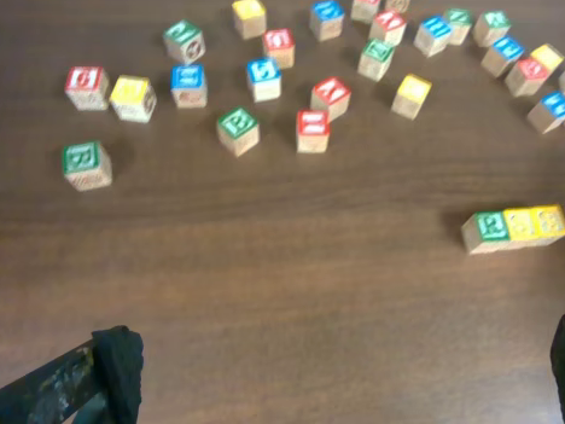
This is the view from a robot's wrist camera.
| the wooden block near (86, 87) depth value | 38.7 centimetres |
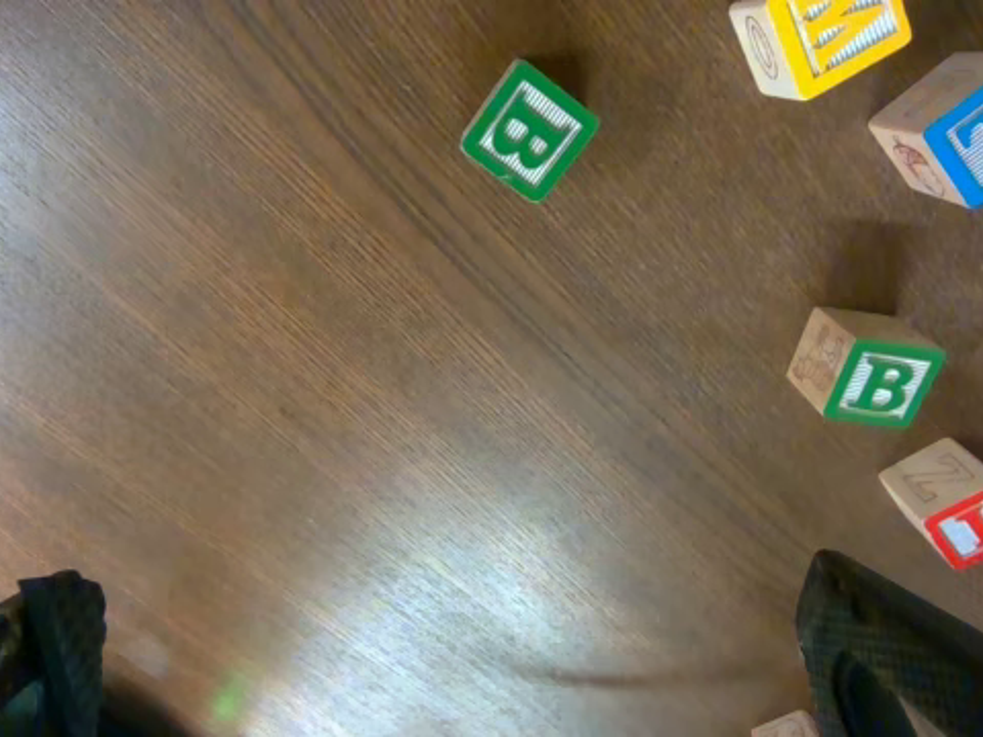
| the wooden block near (959, 504) depth value | 23.5 centimetres |
